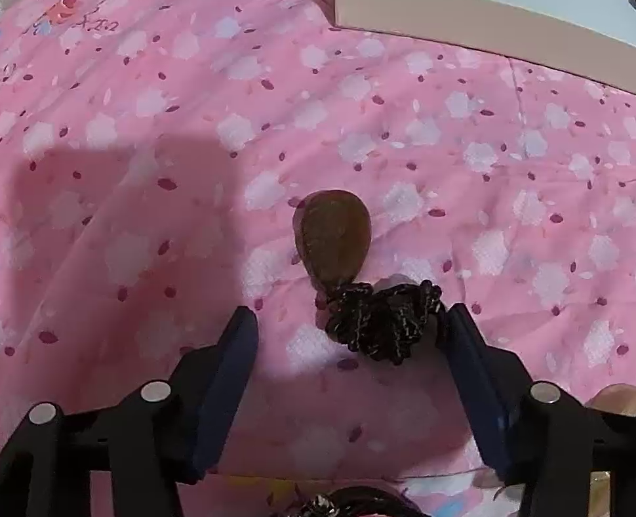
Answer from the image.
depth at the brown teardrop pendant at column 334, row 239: 136 mm.
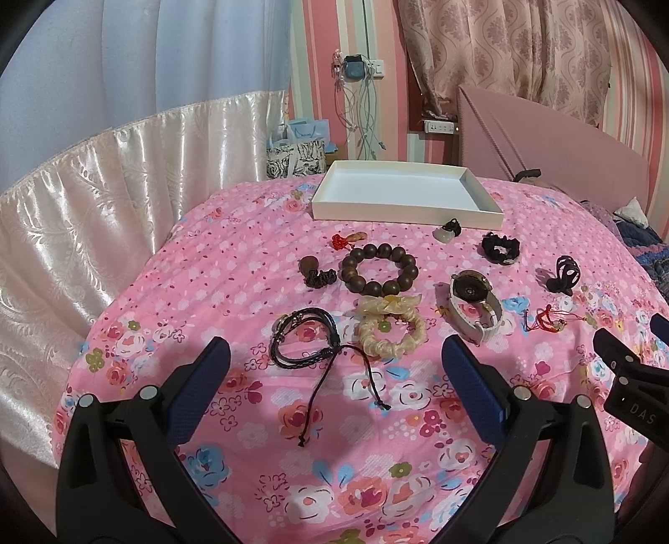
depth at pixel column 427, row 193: 495 mm.
